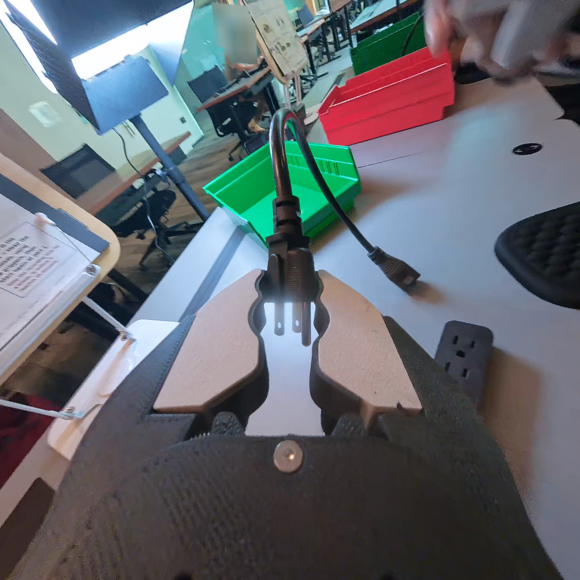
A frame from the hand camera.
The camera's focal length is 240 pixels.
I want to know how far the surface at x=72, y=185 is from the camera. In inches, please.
Approx. 76.2 in
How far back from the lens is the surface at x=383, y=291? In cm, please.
Approx. 32.0 cm
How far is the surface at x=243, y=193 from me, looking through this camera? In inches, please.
Approx. 24.2 in
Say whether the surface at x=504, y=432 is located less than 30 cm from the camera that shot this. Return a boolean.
True
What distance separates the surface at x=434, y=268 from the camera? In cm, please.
Approx. 31.2 cm
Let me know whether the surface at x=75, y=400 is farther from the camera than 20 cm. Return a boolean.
True
